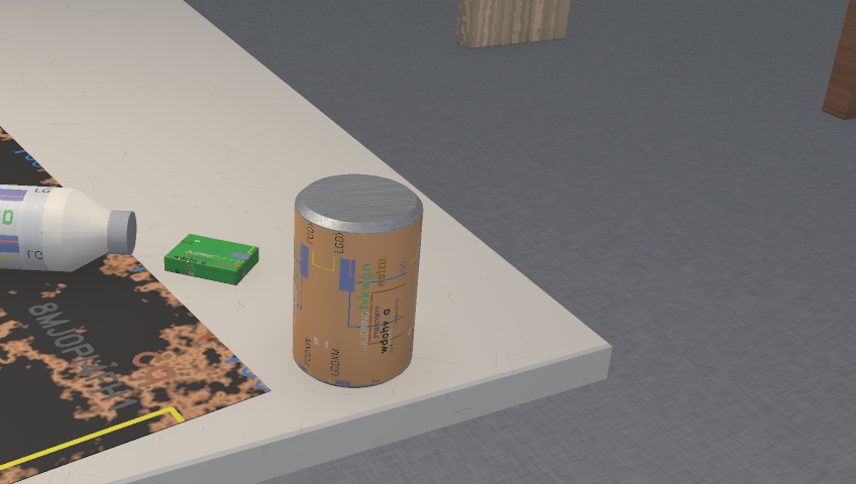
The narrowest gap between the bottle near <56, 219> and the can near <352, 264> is 138 mm.
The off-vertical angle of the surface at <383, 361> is 0°.
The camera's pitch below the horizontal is 27°.
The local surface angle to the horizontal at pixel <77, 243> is 86°.
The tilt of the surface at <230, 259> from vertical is 90°.
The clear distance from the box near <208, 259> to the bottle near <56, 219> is 21 mm.
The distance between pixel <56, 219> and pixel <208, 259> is 103 mm.
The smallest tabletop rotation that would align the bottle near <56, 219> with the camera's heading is 86°.
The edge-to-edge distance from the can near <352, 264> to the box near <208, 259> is 78 mm.
